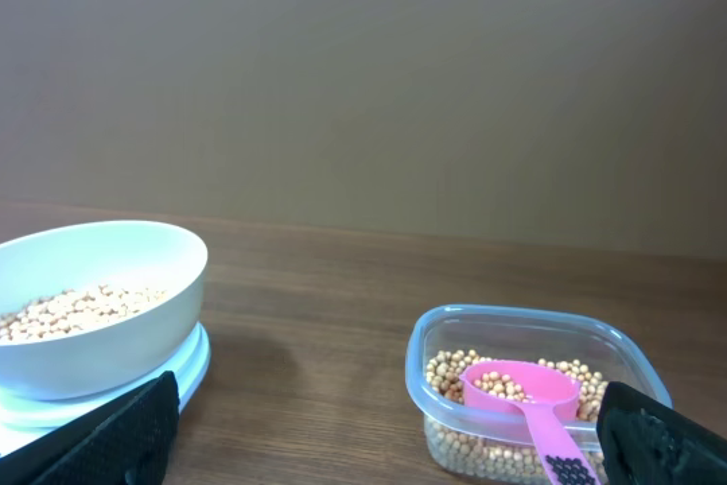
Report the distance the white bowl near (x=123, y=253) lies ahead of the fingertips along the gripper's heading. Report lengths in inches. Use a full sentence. Projected onto the approach axis, the distance from the fingertips to the white bowl near (x=123, y=253) comes to 10.3 inches.
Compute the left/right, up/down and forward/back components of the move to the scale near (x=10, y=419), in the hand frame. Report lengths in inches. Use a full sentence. Expressed in the hand's own frame, the displacement to the scale near (x=10, y=419) is 9.3 inches to the left, 5.6 inches down and 4.9 inches forward.
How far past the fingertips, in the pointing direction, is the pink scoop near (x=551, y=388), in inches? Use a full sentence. Projected onto the approach axis, the distance from the fingertips to the pink scoop near (x=551, y=388) comes to 6.4 inches.
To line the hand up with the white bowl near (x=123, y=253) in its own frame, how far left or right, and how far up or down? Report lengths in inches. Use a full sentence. The in-plane displacement from the gripper axis to the white bowl near (x=123, y=253) amounts to 9.1 inches to the left and 3.7 inches down.
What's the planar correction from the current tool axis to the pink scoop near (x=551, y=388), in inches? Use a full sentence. To line the gripper up with the pink scoop near (x=551, y=388) in its own frame, it should move 4.4 inches to the right and 5.8 inches down.
